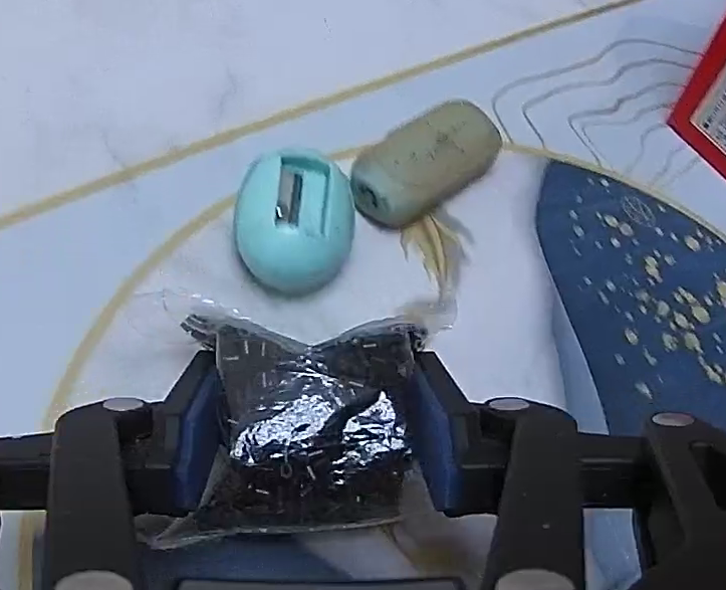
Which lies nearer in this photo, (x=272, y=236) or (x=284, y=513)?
(x=284, y=513)

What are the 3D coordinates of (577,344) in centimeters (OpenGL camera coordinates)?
(6.1, -1.5, -20.7)

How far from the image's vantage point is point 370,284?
203 millimetres

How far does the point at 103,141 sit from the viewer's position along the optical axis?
21.1 cm

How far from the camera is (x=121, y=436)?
10.2 centimetres

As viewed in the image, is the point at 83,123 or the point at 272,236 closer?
the point at 272,236

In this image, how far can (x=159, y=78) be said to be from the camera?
230mm

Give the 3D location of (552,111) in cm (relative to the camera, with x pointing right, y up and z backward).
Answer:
(7.0, 6.5, -26.1)

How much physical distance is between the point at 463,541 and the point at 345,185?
3.79 inches

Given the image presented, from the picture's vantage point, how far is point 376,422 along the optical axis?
0.461 feet

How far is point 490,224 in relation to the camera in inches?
8.85

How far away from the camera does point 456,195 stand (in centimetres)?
22.8

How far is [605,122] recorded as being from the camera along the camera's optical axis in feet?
0.869

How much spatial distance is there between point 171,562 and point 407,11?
0.717 feet

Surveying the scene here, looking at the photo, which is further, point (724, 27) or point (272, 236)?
point (724, 27)

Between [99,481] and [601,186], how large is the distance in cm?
20.5

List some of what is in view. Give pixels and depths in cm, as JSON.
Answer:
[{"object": "teal egg-shaped sharpener", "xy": [294, 224], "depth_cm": 18.4}, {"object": "patterned mat", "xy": [676, 284], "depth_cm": 22.6}, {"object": "grey-green eraser", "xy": [430, 164], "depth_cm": 21.2}]

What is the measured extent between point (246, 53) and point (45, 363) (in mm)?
130
